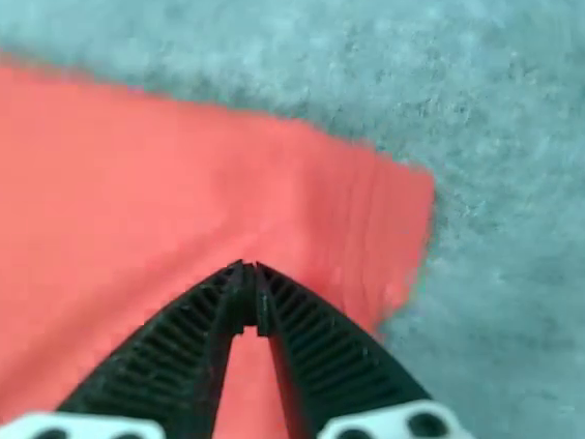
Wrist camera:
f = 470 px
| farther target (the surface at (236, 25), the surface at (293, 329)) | The surface at (236, 25) |
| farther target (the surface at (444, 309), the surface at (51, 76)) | The surface at (444, 309) |
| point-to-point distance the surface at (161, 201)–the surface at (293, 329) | 8.2cm |
